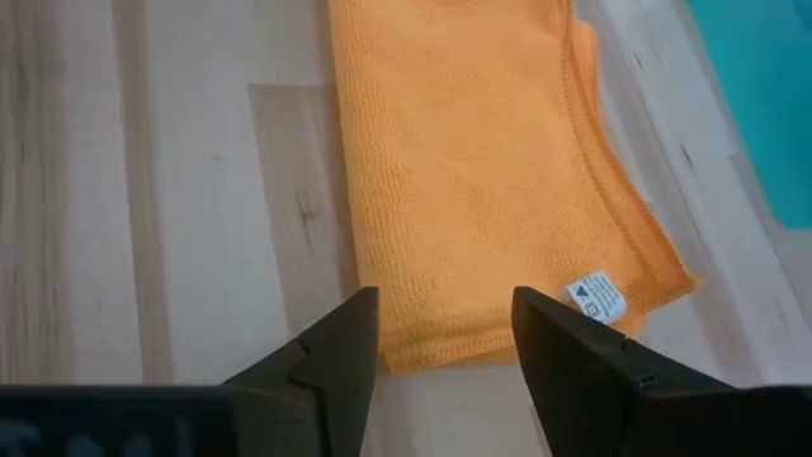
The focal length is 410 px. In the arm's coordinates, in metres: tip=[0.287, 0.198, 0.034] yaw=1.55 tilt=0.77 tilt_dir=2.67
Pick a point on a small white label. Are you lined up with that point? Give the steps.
Small white label: at (595, 298)
Spot straight below the gripper: (397, 314)
Offset right in the image ~ 0.088 m
Offset up in the image ~ 0.011 m
Image right, in the arm's axes = (cos(yaw), sin(yaw)) = (cos(1.55), sin(1.55)) = (0.021, 1.000)
Image up, in the arm's axes = (-sin(yaw), cos(yaw)) = (-1.000, 0.021)
Move = offset right * image right + offset up * image up = 0.088 * (0.021, 1.000) + 0.011 * (-1.000, 0.021) = (-0.009, 0.088) m
Goal = tip + move = (0.287, 0.198) + (-0.009, 0.088) = (0.278, 0.286) m
Length of the move = sqrt((-0.009)**2 + 0.088**2) = 0.088 m
Lined up (within 0.02 m)? 0.088 >= 0.02, so no
